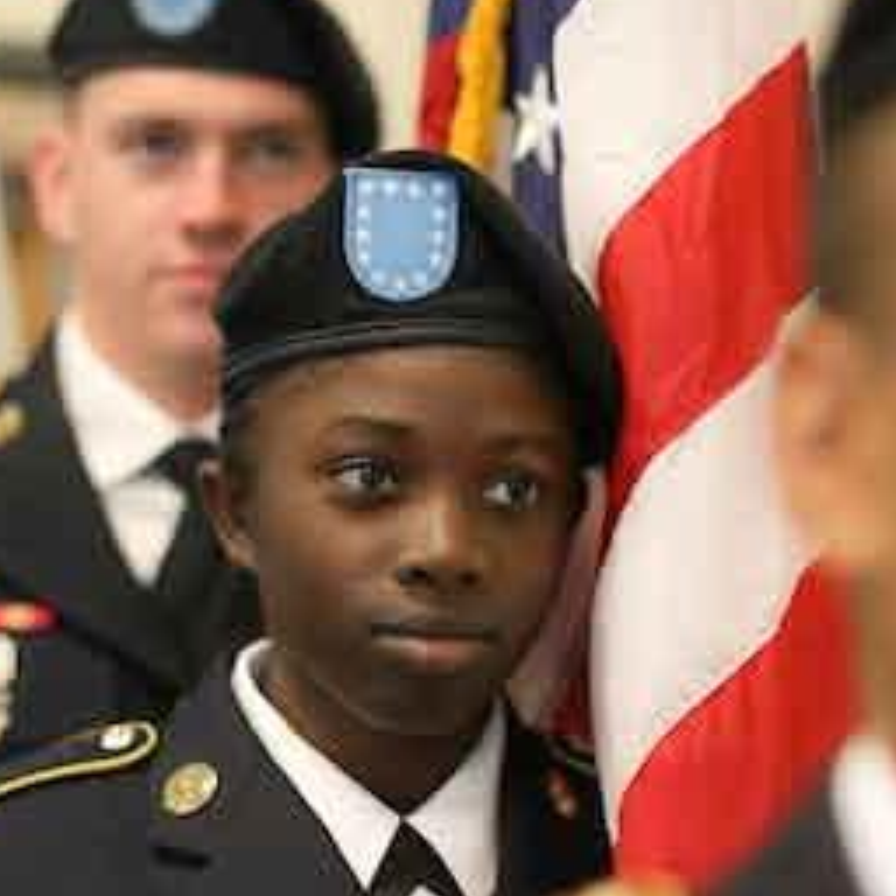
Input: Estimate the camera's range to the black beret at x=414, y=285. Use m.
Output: about 1.597 meters
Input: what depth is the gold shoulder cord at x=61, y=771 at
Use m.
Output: about 1.638 meters
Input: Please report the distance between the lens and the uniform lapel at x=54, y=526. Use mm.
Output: about 2028 millimeters
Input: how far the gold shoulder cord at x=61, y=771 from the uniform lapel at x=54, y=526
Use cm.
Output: about 40.8 centimeters
